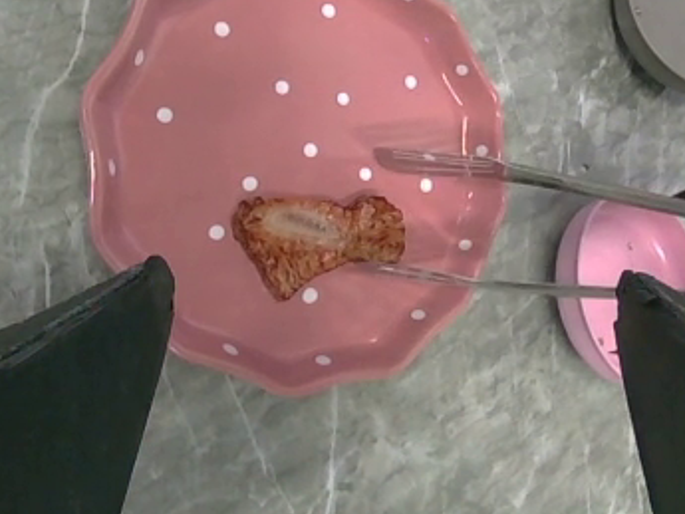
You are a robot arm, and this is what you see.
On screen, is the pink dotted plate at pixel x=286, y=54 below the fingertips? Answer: no
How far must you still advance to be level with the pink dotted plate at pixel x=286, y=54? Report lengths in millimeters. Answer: 182
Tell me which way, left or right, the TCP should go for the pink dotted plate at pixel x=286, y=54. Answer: left
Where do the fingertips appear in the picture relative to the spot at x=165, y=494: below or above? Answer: above
